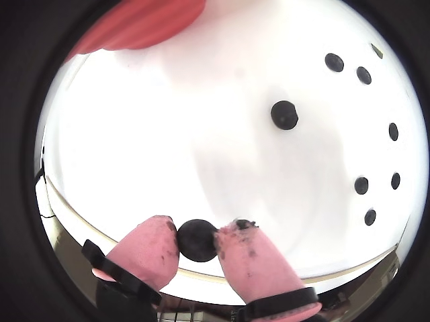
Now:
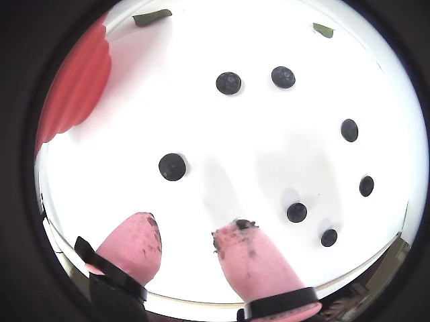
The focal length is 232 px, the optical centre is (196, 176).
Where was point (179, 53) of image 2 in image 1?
out of view
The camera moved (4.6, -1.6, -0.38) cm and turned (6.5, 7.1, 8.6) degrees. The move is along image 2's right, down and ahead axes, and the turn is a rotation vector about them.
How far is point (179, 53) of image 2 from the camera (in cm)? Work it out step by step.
Match in image 1: out of view, so can't triangulate
Depth by eye ≈ 12.9 cm
